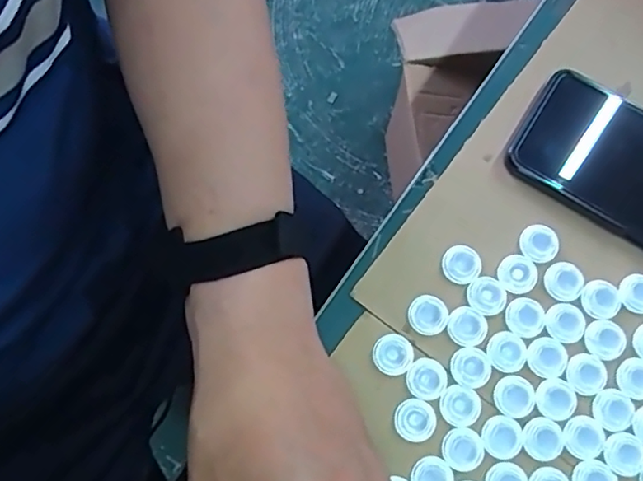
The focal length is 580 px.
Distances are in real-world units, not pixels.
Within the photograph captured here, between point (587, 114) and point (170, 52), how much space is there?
0.814 ft

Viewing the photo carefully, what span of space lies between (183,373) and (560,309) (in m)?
0.30

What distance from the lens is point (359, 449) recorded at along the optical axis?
0.28 meters

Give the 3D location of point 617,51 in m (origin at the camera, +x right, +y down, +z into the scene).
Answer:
(0.197, -0.126, 0.386)

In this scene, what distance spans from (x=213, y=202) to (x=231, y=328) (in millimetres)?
62

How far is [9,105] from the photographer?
0.28 meters

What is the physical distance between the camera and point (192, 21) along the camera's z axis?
0.950 ft

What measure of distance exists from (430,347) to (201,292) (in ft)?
0.45

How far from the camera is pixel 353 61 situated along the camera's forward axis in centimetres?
119.3

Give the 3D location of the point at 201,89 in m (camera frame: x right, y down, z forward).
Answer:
(-0.059, -0.074, 0.285)

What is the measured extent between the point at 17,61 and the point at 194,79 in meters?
0.08

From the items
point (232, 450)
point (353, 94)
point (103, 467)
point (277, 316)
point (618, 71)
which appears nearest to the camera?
point (232, 450)

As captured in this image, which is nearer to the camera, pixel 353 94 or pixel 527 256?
pixel 527 256

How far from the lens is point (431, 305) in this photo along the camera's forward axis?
0.34 m

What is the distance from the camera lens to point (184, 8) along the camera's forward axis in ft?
0.95

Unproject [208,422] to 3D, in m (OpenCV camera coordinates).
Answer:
(-0.054, 0.087, 0.277)

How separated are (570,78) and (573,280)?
0.418 feet

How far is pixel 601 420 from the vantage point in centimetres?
32.5

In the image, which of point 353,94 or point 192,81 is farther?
point 353,94

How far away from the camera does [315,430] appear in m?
0.27

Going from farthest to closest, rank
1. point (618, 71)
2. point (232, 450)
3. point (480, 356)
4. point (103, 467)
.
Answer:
point (103, 467), point (618, 71), point (480, 356), point (232, 450)

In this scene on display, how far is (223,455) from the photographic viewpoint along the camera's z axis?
269 mm

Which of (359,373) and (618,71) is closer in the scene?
(359,373)
